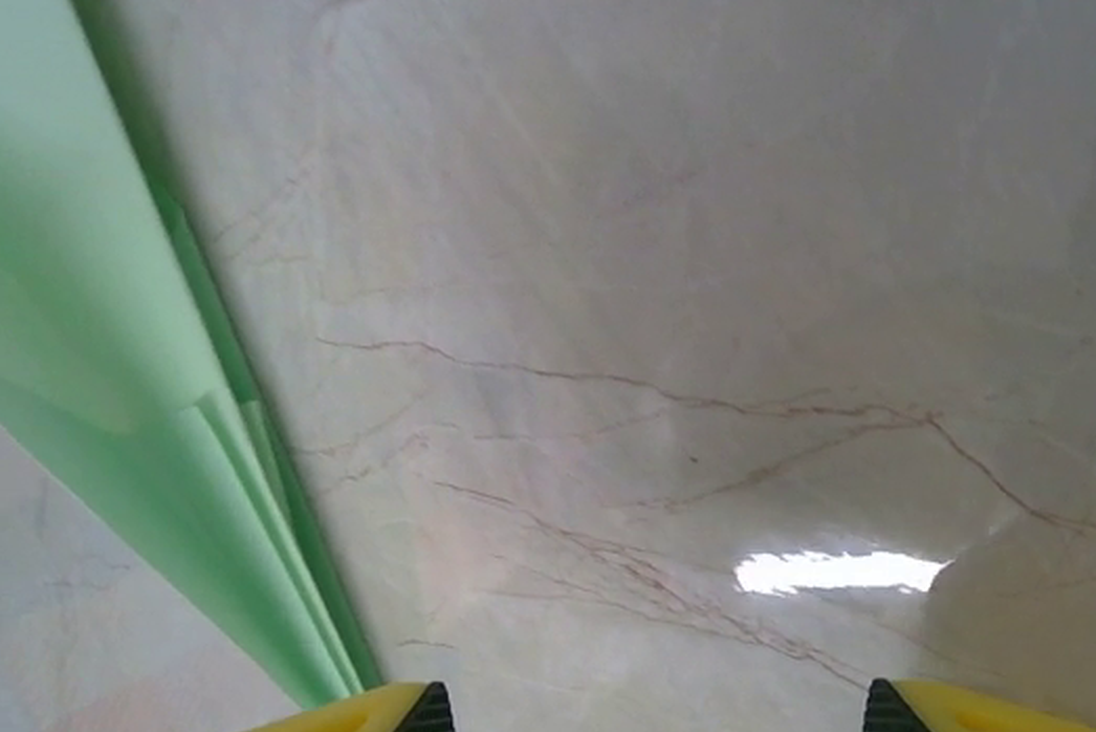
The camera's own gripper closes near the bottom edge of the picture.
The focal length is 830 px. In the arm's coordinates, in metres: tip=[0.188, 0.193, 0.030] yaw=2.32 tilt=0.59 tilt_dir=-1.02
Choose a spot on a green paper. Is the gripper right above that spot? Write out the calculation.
Green paper: at (120, 326)
Where the gripper would land: (751, 621)
Gap right in the picture ≈ -0.140 m
Gap up in the picture ≈ 0.027 m
Picture right, in the arm's axes = (cos(yaw), sin(yaw)) = (cos(2.32), sin(2.32)) = (-0.681, 0.732)
Picture up, in the arm's axes = (-sin(yaw), cos(yaw)) = (-0.732, -0.681)
Move = gap right × picture right + gap up × picture up = -0.140 × (-0.681, 0.732) + 0.027 × (-0.732, -0.681) = (0.076, -0.121) m
Goal = tip + move = (0.188, 0.193) + (0.076, -0.121) = (0.264, 0.072) m
Distance to move = √(0.076² + (-0.121)²) = 0.143 m
Lined up (within 0.02 m)? 0.143 ≥ 0.02, so no
